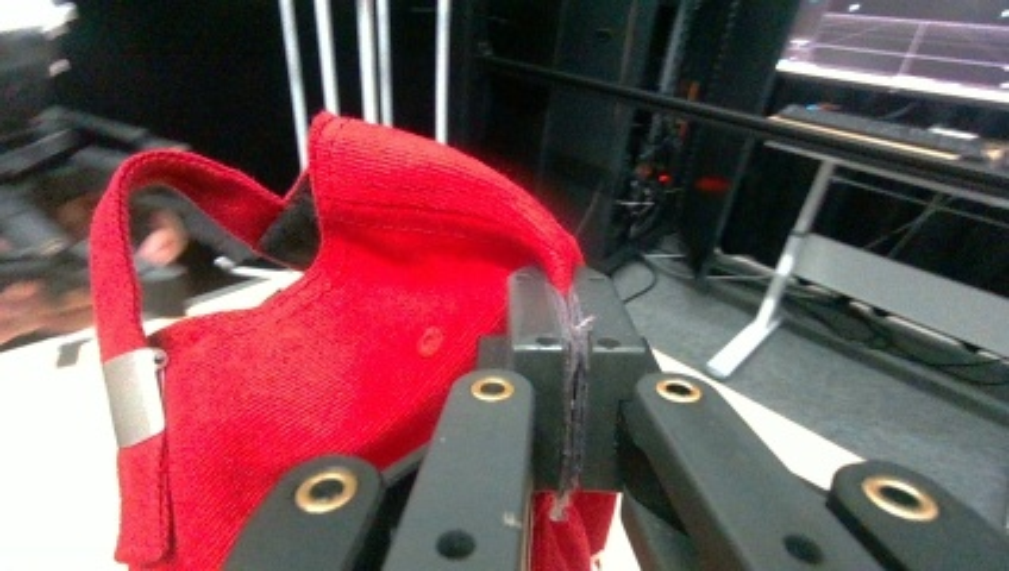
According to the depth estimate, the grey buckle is 9.7 cm from the camera.
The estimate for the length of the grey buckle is 1.7 cm.
